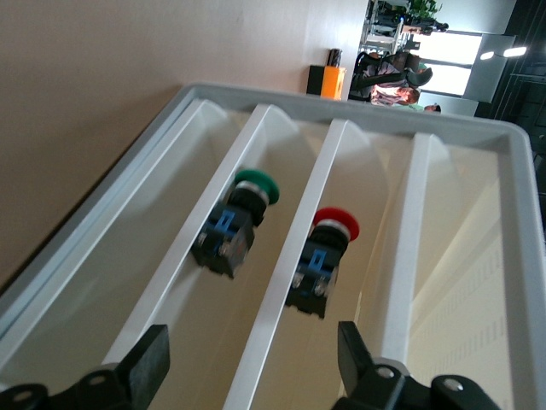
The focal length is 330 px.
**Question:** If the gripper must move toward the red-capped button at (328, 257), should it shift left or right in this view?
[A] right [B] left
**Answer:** A

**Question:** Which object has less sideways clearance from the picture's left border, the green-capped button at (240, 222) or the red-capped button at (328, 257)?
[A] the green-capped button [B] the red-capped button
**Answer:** A

